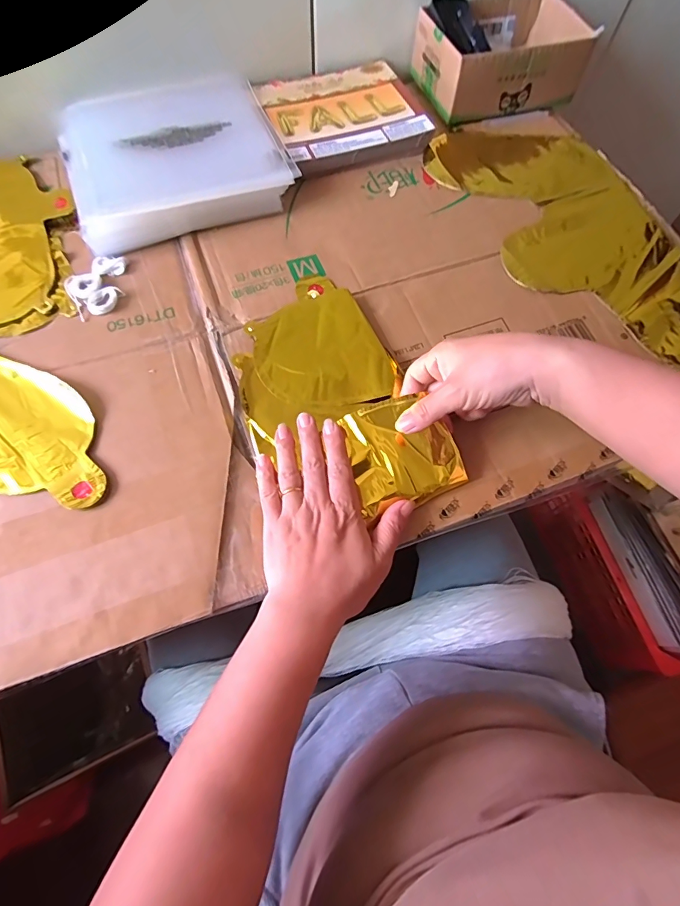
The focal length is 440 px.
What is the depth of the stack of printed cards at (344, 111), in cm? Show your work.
Opposite edges: (275, 133), (418, 100)
Actual span ~ 17.9 cm
Span in the image = sqrt((418 - 275)**2 + (133 - 100)**2) = 147 px
Distance from the camera = focal length * actual span / span in the image = 440 * 17.9 / 147 = 53.6 cm
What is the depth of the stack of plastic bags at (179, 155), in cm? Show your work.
Opposite edges: (70, 192), (278, 138)
Actual span ~ 24.1 cm
Span in the image = sqrt((278 - 70)**2 + (192 - 138)**2) = 215 px
Distance from the camera = focal length * actual span / span in the image = 440 * 24.1 / 215 = 49.3 cm
